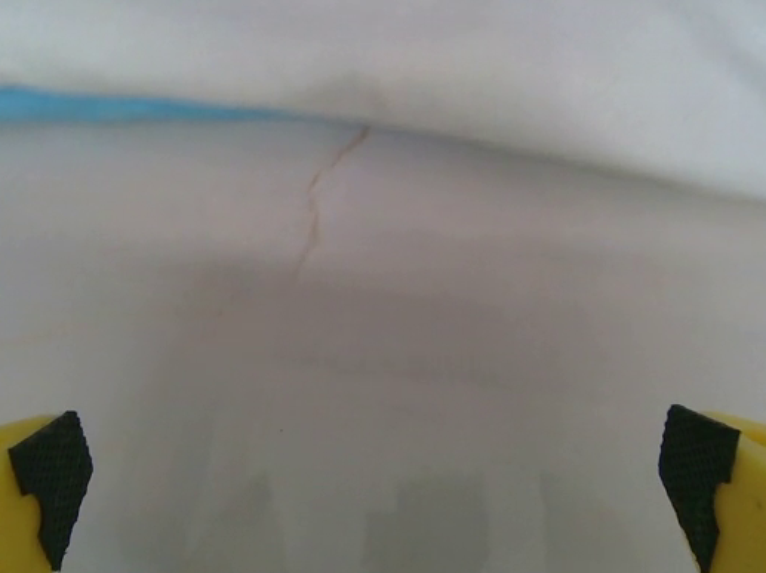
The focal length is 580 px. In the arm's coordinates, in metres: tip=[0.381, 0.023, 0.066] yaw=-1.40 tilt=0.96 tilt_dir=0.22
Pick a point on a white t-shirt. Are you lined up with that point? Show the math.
White t-shirt: pixel (405, 6)
Where the gripper would land if lowered straight down: (385, 478)
Gap right in the picture ~ 0.010 m
Gap up in the picture ~ 0.117 m
Picture right, in the arm's axes = (cos(yaw), sin(yaw)) = (cos(-1.40), sin(-1.40)) = (0.170, -0.985)
Picture up, in the arm's axes = (-sin(yaw), cos(yaw)) = (0.985, 0.170)
Move = gap right * picture right + gap up * picture up = 0.010 * (0.170, -0.985) + 0.117 * (0.985, 0.170) = (0.117, 0.010) m
Goal = tip + move = (0.381, 0.023) + (0.117, 0.010) = (0.498, 0.033) m
Length of the move = sqrt(0.117**2 + 0.010**2) = 0.117 m
Lined up (within 0.02 m)? 0.117 >= 0.02, so no
